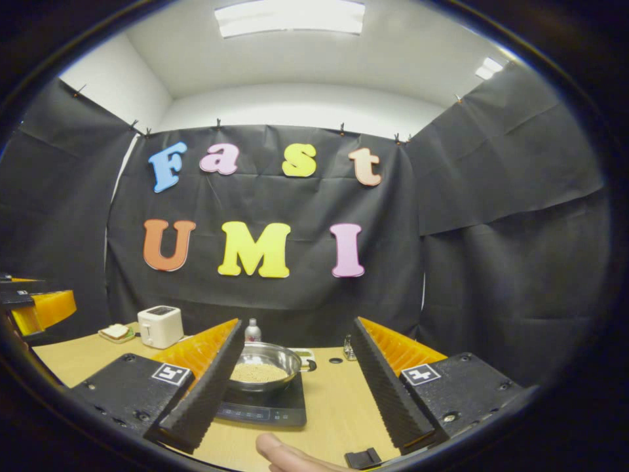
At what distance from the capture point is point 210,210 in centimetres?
104.8

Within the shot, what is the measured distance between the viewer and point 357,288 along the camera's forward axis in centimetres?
103.5

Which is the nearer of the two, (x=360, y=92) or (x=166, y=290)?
(x=166, y=290)

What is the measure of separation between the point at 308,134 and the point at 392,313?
135.3 cm

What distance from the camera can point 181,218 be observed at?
0.993 metres

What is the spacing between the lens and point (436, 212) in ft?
3.252

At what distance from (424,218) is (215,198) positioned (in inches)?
46.66

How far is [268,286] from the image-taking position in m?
1.005

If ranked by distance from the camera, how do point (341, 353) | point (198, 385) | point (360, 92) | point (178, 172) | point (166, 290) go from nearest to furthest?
point (198, 385) < point (341, 353) < point (166, 290) < point (178, 172) < point (360, 92)

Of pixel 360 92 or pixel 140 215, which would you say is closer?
pixel 140 215

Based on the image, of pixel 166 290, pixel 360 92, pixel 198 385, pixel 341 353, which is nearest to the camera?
pixel 198 385

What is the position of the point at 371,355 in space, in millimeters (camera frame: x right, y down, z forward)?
(37, 83, 107)

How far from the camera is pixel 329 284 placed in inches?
40.43

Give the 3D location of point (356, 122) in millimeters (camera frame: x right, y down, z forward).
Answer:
(361, -1034, 1460)

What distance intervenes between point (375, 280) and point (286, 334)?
55.1 centimetres

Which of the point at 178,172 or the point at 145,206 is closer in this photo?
the point at 145,206

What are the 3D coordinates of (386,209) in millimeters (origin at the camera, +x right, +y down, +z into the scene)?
(416, -172, 1152)

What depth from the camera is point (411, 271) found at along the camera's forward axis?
1.049 m

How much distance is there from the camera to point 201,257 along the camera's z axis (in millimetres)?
971

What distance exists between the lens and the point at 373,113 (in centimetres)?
154.2

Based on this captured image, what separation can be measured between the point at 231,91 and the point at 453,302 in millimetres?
2548

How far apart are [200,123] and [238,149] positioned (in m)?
0.611

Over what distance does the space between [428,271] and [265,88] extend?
220.2cm
